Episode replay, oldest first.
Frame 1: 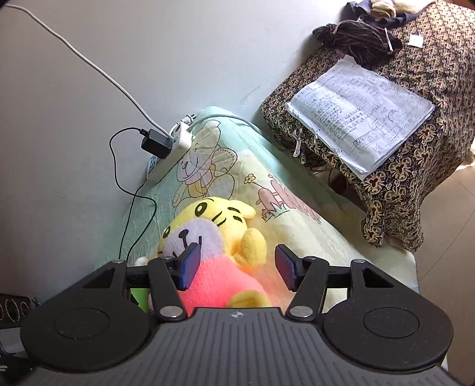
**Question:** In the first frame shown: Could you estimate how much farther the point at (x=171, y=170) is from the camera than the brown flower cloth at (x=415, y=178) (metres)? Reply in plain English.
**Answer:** Measured from the camera, the point at (x=171, y=170) sits behind the brown flower cloth at (x=415, y=178) by 0.261 m.

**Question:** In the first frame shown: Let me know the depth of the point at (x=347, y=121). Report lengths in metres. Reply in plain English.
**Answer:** The point at (x=347, y=121) lies at roughly 0.363 m from the camera.

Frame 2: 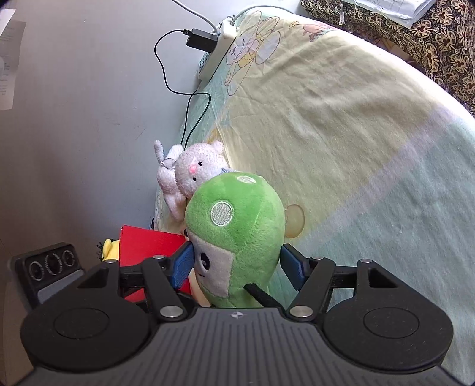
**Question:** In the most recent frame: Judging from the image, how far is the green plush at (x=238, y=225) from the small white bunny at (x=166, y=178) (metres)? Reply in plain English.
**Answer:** distance from the green plush at (x=238, y=225) to the small white bunny at (x=166, y=178) is roughly 0.331 m

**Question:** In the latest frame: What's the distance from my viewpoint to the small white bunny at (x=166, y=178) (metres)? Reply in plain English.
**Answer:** The small white bunny at (x=166, y=178) lies at roughly 0.413 m from the camera.

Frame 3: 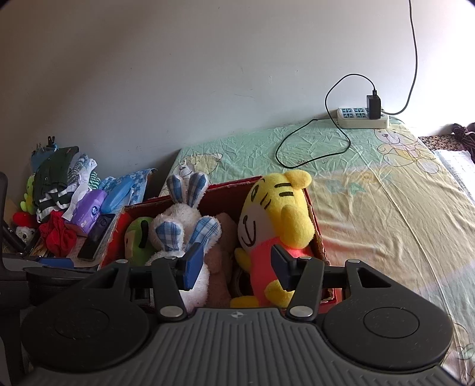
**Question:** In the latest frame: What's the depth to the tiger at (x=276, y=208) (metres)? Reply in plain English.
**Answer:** The distance between the lens and the tiger at (x=276, y=208) is 0.227 m.

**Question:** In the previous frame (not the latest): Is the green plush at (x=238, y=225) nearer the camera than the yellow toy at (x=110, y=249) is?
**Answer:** Yep

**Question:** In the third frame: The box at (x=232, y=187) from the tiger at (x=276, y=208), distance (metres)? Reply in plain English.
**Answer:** From the box at (x=232, y=187) to the tiger at (x=276, y=208) it is 0.103 m.

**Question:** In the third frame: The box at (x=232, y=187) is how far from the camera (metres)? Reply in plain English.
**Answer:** The camera is separated from the box at (x=232, y=187) by 0.315 m.

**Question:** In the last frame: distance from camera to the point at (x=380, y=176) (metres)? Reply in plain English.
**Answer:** Seen from the camera, the point at (x=380, y=176) lies at a depth of 0.421 m.

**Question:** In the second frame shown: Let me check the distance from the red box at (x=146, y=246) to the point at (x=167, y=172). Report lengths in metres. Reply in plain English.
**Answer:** The distance separating the red box at (x=146, y=246) and the point at (x=167, y=172) is roughly 0.147 m.

